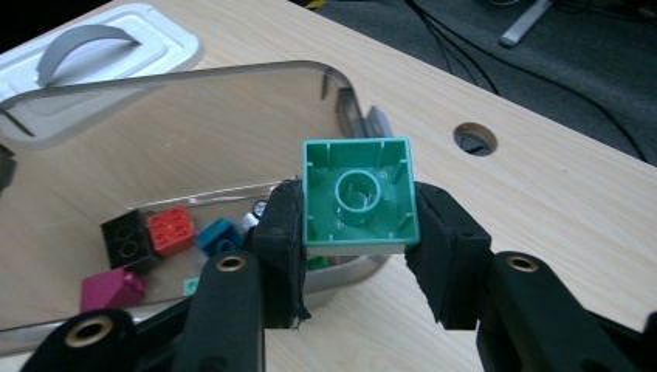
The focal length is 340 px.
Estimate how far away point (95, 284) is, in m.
0.247
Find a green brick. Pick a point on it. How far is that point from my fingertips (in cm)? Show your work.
Where the fingertips would meet: at (354, 205), depth ~ 11.2 cm
Green brick: at (358, 194), depth ~ 10.9 cm
Forward = object depth - fingertip depth = 10.9 - 11.2 = -0.3 cm
Right of the fingertips ~ 0.1 cm
Down from the fingertips ~ -0.4 cm
Total distance = sqrt(forward**2 + right**2 + down**2) = sqrt((-0.3)**2 + 0.1**2 + (-0.4)**2) = 0.5 cm
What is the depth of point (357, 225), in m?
0.098
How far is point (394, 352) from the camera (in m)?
0.261
